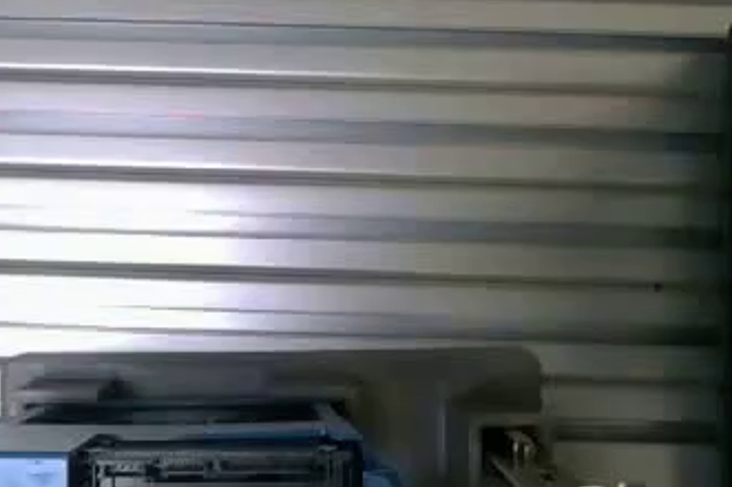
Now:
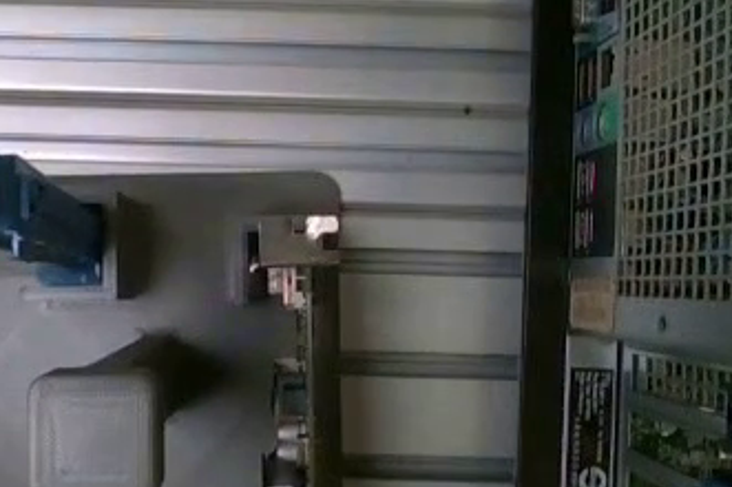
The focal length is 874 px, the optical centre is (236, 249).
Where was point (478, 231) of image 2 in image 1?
[674, 400]
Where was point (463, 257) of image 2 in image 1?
[659, 426]
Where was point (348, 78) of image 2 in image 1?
[545, 255]
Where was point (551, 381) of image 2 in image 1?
out of view
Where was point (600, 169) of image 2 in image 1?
out of view
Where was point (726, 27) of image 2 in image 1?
out of view
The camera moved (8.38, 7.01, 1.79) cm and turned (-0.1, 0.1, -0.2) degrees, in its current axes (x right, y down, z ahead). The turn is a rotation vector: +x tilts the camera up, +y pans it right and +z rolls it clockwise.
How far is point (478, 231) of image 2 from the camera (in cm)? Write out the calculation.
Match in image 1: (674, 400)
Lens distortion: small
Corrected for the turn = (674, 400) rotated by (0.1, -0.1, 0.2) degrees = (671, 400)
Disparity in x = 671 - 478 = 193 px
Pixels from centre = 671 - 236 = 435 px
Depth = (focal length × move right - pixels from centre × move ahead) / disparity = (874 × 8.38 - 435 × 1.79) / 193 = (7324.12 - 778.65) / 193 = 6545.47 / 193 = 33.9 cm
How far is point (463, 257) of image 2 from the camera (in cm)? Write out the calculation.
Match in image 1: (659, 426)
Lens distortion: small
Corrected for the turn = (659, 426) rotated by (0.1, -0.1, 0.2) degrees = (656, 426)
Disparity in x = 656 - 463 = 193 px
Pixels from centre = 656 - 236 = 420 px
Depth = (focal length × move right - pixels from centre × move ahead) / disparity = (874 × 8.38 - 420 × 1.79) / 193 = (7324.12 - 751.8) / 193 = 6572.32 / 193 = 34.1 cm
